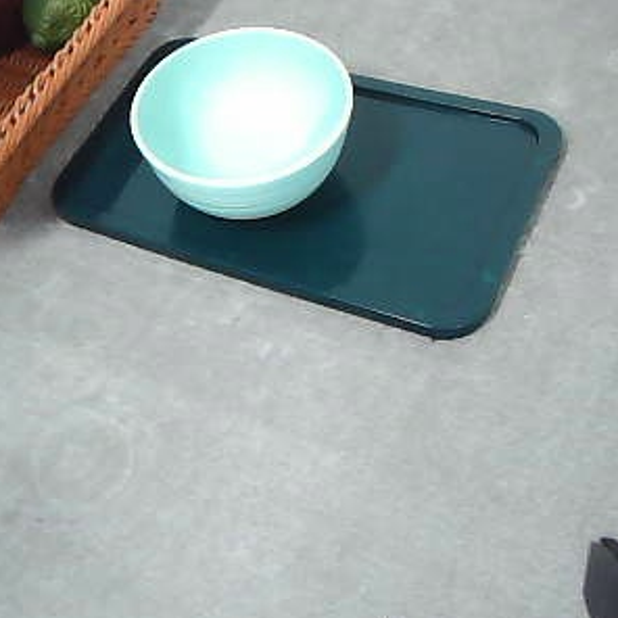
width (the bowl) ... 121 millimeters.
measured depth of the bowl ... 547 millimeters.
